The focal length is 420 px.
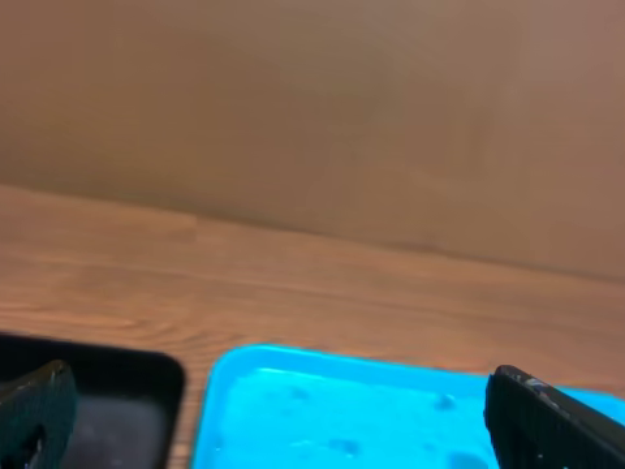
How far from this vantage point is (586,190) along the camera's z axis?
0.650 metres

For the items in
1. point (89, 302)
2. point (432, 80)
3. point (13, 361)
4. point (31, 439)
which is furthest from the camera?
point (432, 80)

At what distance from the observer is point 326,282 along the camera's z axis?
0.524 metres

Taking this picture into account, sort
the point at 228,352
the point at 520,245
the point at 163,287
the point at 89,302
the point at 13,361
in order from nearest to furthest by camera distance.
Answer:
1. the point at 13,361
2. the point at 228,352
3. the point at 89,302
4. the point at 163,287
5. the point at 520,245

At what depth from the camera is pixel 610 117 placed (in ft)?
1.959

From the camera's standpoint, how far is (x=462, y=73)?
0.548 metres

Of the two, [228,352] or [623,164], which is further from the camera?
[623,164]

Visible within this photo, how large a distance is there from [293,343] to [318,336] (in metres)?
0.030

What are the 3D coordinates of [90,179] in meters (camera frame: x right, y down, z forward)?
(-0.316, -0.079, 0.577)

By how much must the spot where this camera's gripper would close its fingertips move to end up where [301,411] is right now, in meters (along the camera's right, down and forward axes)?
(-0.001, 0.104, 0.235)

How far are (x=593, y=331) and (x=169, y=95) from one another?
0.620 m

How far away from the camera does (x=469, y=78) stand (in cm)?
55.2

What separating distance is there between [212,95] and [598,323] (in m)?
0.588

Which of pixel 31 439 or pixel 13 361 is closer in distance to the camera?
pixel 31 439

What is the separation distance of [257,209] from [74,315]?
1.002 feet

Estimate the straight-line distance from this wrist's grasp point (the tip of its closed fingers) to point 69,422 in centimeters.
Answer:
4.6

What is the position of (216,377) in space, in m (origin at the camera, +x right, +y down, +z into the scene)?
(-0.075, 0.110, 0.323)

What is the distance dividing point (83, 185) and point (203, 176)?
17.4cm

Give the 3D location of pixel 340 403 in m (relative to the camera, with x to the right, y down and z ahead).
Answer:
(0.022, 0.138, 0.347)

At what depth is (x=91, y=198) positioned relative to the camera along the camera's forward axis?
23.08 inches

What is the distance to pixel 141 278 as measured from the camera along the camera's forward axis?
0.441 meters

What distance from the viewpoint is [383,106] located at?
22.04 inches

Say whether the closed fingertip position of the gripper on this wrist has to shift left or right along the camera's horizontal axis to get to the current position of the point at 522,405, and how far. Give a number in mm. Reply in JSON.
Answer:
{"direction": "right", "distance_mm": 50}

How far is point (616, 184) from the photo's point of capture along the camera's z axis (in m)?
0.648

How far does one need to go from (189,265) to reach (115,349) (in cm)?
20.8

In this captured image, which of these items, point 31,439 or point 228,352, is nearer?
point 31,439

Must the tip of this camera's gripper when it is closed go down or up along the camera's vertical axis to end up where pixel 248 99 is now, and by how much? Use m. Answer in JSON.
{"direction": "up", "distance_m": 0.208}
